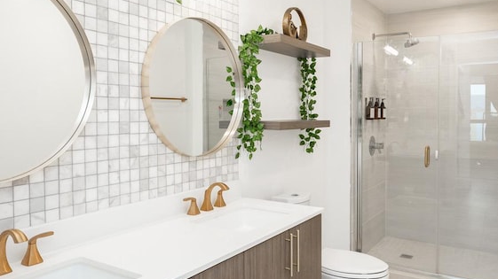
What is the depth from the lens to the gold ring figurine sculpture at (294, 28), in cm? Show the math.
Edges: (294, 6), (294, 38)
Real span across the line of sight: about 20.9 cm
Apparent span = 38 - 6 = 32 px
Focal length: about 440 px
Depth = focal length * real span / apparent span = 440 * 20.9 / 32 = 287.4 cm
